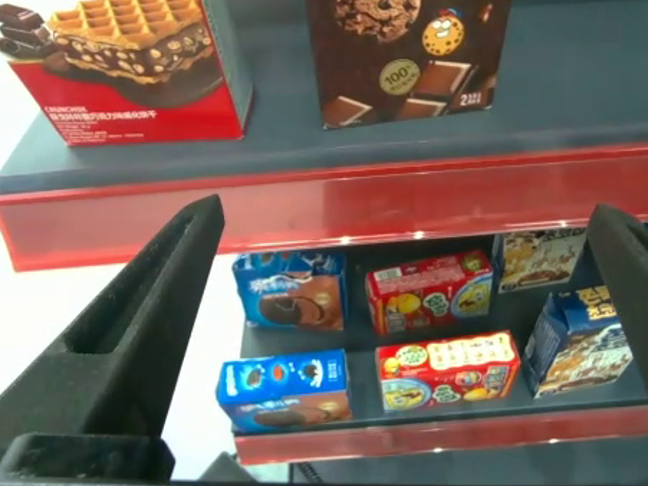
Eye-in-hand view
From where this photo was taken, how far away is point (351, 33)? Report lengths in centimeters.
Answer: 19.8 centimetres
How far away does point (450, 207) sit from the point where this was shot? Report lengths in centimeters.
Answer: 22.2 centimetres
Distance from camera: which is greater, point (99, 101) or point (289, 399)?
Answer: point (289, 399)
